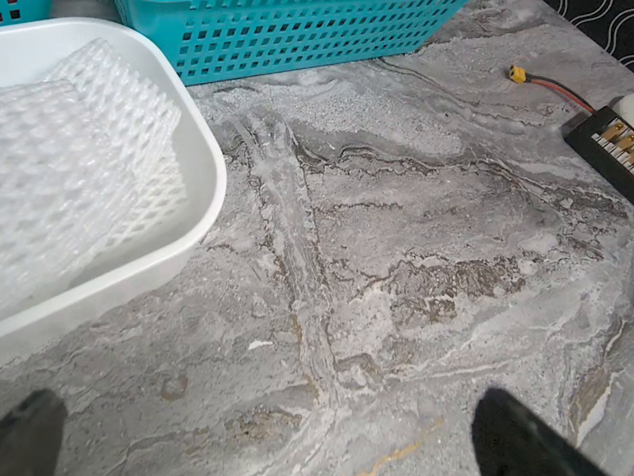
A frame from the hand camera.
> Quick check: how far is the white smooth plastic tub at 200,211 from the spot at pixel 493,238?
23.8 cm
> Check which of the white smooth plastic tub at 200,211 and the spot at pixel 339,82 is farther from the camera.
the spot at pixel 339,82
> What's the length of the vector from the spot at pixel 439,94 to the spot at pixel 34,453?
41.5 cm
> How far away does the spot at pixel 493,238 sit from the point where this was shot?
35.2 cm
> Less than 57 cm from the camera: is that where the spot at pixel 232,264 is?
yes
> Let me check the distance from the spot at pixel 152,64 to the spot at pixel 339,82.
18.7 cm
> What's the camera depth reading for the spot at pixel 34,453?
8.6 cm
